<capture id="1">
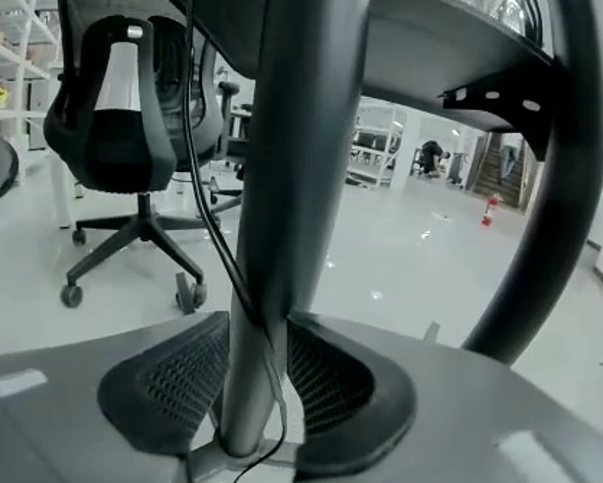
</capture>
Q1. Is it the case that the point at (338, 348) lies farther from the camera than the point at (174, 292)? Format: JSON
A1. {"result": false}

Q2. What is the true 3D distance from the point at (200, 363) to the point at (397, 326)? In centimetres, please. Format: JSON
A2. {"result_cm": 74.2}

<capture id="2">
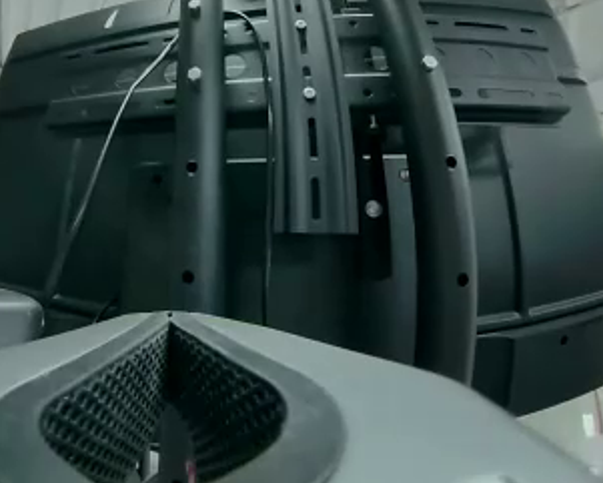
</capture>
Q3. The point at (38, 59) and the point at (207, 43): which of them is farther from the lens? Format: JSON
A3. {"result": "point at (38, 59)"}

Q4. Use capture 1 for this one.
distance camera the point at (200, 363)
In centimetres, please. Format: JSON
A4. {"result_cm": 8.3}

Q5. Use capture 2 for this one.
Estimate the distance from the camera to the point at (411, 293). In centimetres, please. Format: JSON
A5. {"result_cm": 34.2}

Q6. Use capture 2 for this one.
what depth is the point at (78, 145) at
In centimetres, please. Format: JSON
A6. {"result_cm": 34.6}

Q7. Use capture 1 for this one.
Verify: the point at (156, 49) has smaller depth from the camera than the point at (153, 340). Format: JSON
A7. {"result": false}

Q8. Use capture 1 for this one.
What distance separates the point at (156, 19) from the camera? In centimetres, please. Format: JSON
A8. {"result_cm": 27.3}

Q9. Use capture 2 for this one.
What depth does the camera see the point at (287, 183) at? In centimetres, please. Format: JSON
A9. {"result_cm": 28.9}

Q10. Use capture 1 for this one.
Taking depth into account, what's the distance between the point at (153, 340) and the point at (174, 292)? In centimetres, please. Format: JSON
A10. {"result_cm": 63.0}

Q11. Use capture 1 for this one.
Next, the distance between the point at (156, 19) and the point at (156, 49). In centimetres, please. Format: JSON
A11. {"result_cm": 8.3}

